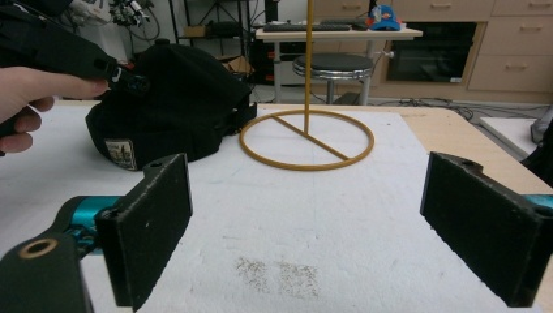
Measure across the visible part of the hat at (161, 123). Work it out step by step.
Physical span ≈ 15.8 cm
Endpoints: (123, 166), (219, 62)
Apparent span = √((219 − 123)² + (166 − 62)²) = 142 px
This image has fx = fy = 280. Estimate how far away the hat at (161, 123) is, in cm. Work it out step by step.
Depth = focal length × physical span ÷ apparent span = 280 × 15.8 ÷ 142 = 31.2 cm
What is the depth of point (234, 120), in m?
0.346
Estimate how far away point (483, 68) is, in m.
2.227
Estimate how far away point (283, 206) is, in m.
0.228
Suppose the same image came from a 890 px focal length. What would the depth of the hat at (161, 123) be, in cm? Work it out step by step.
Depth = focal length × physical span ÷ apparent span = 890 × 15.8 ÷ 142 = 99.0 cm
